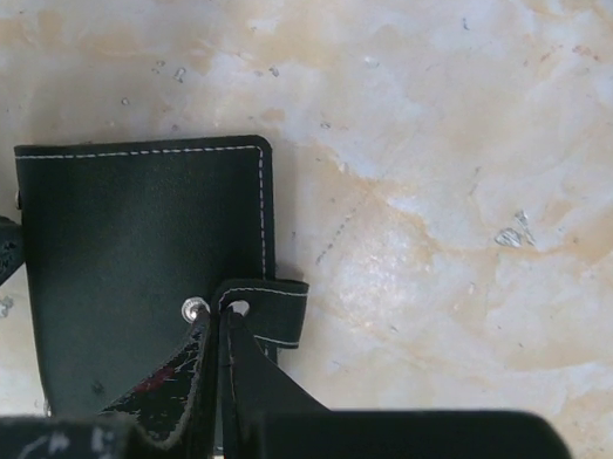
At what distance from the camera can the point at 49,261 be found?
157mm

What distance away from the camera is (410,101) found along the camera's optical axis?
15.8cm

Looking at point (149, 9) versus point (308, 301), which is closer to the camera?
point (149, 9)

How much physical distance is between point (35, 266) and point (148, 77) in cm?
7.2

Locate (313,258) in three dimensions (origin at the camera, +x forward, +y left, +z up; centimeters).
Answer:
(16.7, -0.2, -0.9)

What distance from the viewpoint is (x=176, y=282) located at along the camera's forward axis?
0.159 meters

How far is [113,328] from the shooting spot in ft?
0.534

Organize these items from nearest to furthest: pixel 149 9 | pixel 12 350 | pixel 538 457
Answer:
pixel 538 457, pixel 149 9, pixel 12 350

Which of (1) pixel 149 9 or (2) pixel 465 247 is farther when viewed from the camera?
(2) pixel 465 247

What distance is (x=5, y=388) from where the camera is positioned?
17.2 centimetres

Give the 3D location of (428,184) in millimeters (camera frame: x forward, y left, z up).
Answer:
(164, -37, 14)

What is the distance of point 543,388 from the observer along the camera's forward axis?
0.598 ft

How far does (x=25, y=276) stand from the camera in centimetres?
16.3

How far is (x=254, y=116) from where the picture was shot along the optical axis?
156 millimetres

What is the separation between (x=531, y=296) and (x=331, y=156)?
0.080 meters

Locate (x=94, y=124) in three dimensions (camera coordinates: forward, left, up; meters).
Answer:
(0.153, 0.067, 0.033)

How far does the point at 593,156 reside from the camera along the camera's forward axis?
16.5 centimetres

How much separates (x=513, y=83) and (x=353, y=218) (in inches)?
2.37

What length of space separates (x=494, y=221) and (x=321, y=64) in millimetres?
72

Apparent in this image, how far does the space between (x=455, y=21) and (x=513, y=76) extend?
0.078ft

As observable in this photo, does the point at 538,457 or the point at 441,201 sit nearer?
the point at 538,457

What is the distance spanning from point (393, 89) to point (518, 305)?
0.081 m

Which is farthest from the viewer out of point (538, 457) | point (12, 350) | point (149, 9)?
point (12, 350)
